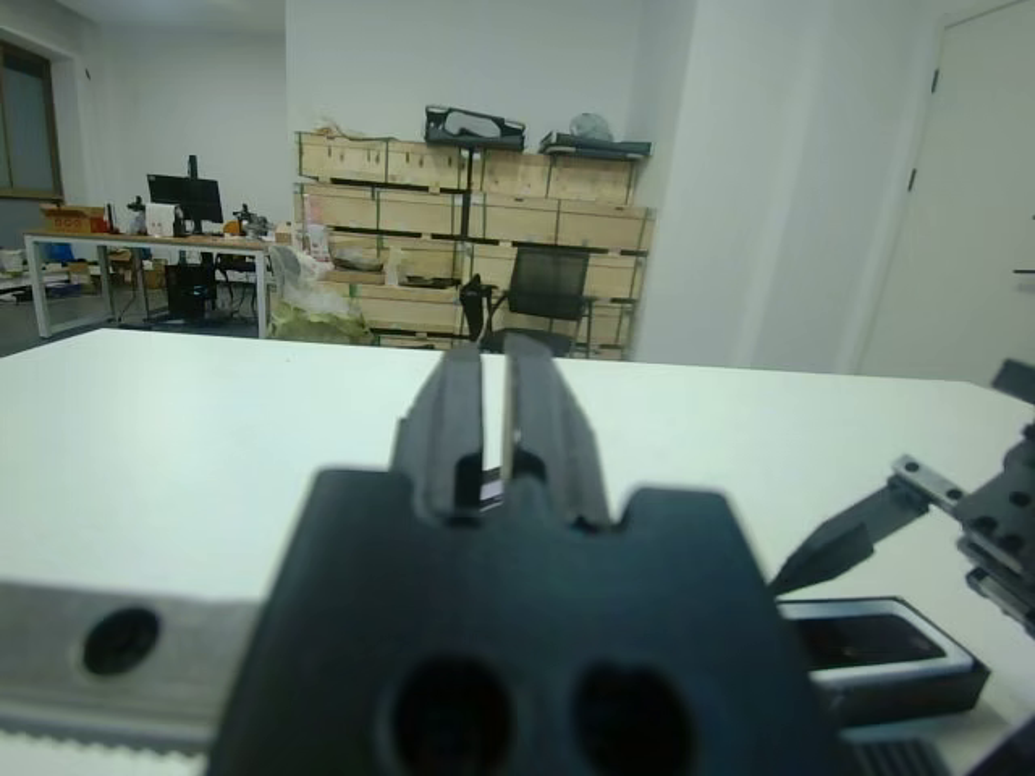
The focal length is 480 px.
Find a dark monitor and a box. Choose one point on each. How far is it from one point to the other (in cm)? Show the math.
Dark monitor: pixel (196, 194), depth: about 347.4 cm
Box: pixel (70, 219), depth: about 310.9 cm
Offset across the image: about 70.3 cm
Depth offset = 347.4 - 310.9 = 36.5 cm
Distance = sqrt(offset across the image^2 + depth offset^2) = sqrt(70.3^2 + 36.5^2) = 79.2 cm
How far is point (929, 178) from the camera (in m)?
2.090
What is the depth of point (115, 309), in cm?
357.5
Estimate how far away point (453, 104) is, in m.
3.108
